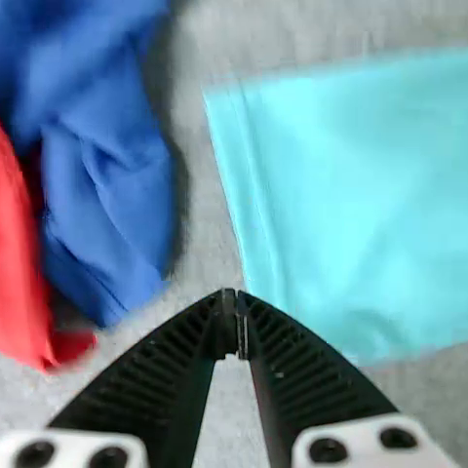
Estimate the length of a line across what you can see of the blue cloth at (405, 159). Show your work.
Actual span ≈ 13.6 cm
Opposite edges: (388, 58), (439, 347)
Apparent span = √((439 - 388)² + (347 - 58)²) = 293 px
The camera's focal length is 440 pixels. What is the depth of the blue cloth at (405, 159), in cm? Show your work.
Distance = focal length · actual span / apparent span = 440 · 13.6 / 293 = 20.4 cm
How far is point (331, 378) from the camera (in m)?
0.09
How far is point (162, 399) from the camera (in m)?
0.09
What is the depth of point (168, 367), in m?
0.10
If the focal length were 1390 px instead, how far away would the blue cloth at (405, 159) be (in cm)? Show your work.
Distance = focal length · actual span / apparent span = 1390 · 13.6 / 293 = 64.5 cm
